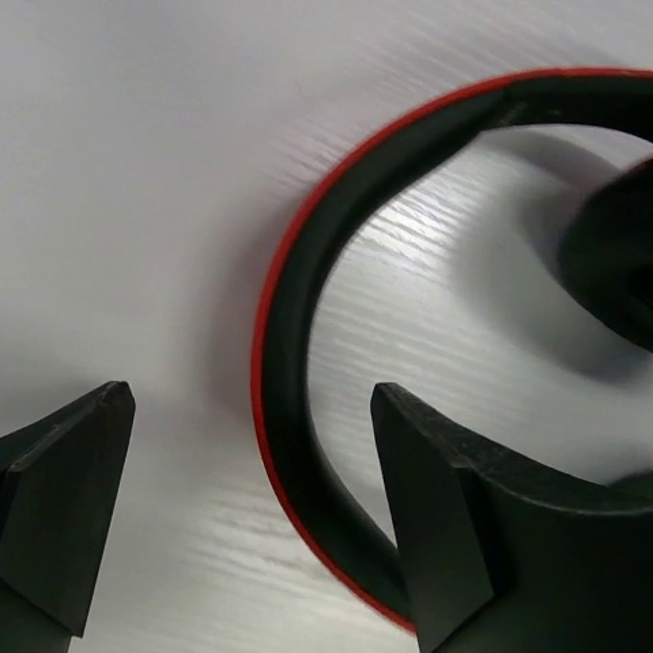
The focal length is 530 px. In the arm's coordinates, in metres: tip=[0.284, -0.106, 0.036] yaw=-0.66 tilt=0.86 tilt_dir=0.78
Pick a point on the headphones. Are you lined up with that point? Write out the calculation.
Headphones: at (630, 250)
Where the gripper would land if it went straight down: (247, 388)
Gap right in the picture ≈ 0.107 m
Gap up in the picture ≈ 0.039 m
Picture right, in the arm's axes = (cos(yaw), sin(yaw)) = (cos(-0.66), sin(-0.66)) = (0.790, -0.613)
Picture up, in the arm's axes = (-sin(yaw), cos(yaw)) = (0.613, 0.790)
Move = gap right × picture right + gap up × picture up = 0.107 × (0.790, -0.613) + 0.039 × (0.613, 0.790) = (0.108, -0.035) m
New position = tip + move = (0.284, -0.106) + (0.108, -0.035) = (0.392, -0.141) m
Distance to move = √(0.108² + (-0.035)²) = 0.114 m
Lined up (within 0.02 m)? 0.114 ≥ 0.02, so no
